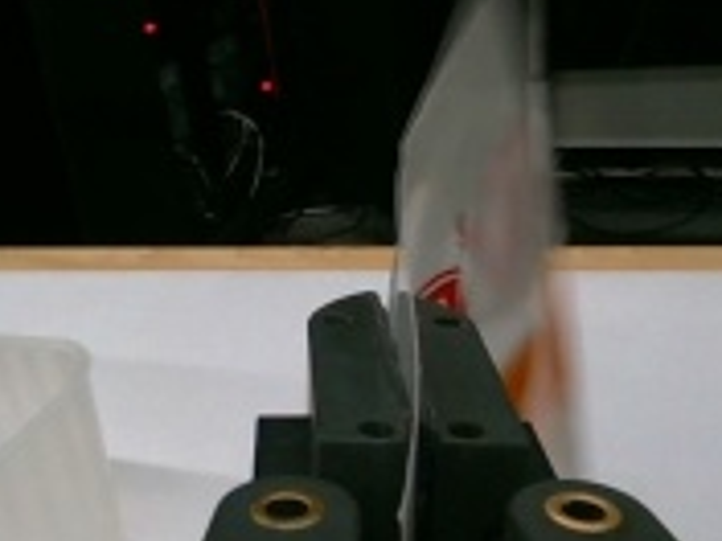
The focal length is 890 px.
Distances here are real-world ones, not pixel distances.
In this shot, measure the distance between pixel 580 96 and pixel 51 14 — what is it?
950mm

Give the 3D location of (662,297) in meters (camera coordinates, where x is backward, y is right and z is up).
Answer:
(-0.454, 0.149, -0.014)

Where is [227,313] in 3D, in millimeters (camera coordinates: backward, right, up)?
(-499, -76, -25)

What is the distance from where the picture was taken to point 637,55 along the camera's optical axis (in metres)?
1.796

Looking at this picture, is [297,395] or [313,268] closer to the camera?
[297,395]

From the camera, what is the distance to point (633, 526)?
7.0 centimetres

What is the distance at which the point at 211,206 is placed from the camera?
1.927 m

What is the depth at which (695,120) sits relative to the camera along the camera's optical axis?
165.3cm

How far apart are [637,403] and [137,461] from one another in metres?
0.220

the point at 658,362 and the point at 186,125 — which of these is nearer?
the point at 658,362

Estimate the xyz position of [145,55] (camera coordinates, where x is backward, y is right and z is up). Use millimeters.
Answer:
(-1665, -402, 398)

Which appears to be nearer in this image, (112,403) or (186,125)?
(112,403)

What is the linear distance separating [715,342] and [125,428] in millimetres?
276

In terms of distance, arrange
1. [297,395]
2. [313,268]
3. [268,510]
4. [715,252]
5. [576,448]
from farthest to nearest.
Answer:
1. [313,268]
2. [715,252]
3. [297,395]
4. [576,448]
5. [268,510]

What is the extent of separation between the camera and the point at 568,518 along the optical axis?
0.072 m

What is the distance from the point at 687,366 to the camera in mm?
400

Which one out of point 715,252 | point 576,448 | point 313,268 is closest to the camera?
point 576,448

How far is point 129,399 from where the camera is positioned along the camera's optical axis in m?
0.436

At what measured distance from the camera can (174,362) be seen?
0.462m

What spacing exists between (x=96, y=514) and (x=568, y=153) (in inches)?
63.08

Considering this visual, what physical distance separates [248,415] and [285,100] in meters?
1.728

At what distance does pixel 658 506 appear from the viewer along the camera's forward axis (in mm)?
329

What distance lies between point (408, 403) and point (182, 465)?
318mm
